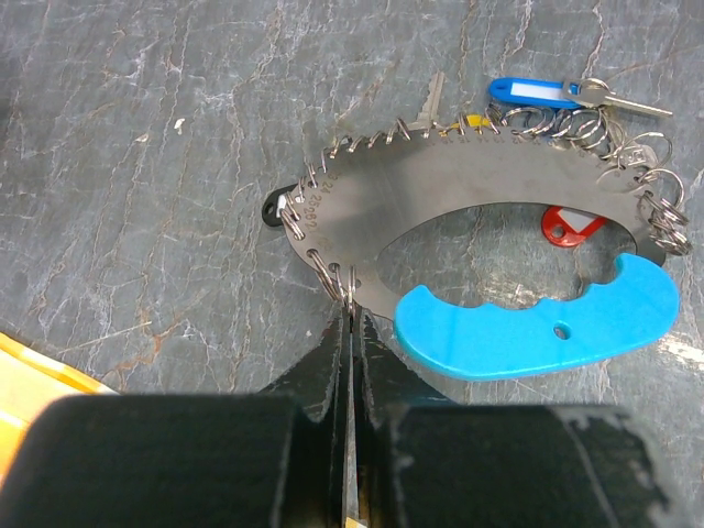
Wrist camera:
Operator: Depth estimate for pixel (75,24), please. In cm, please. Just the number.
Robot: 29.9
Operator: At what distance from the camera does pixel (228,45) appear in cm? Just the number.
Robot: 27.1
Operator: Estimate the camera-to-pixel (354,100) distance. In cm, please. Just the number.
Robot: 24.7
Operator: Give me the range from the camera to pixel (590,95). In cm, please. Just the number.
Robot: 21.5
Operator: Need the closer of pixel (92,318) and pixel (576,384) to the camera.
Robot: pixel (576,384)
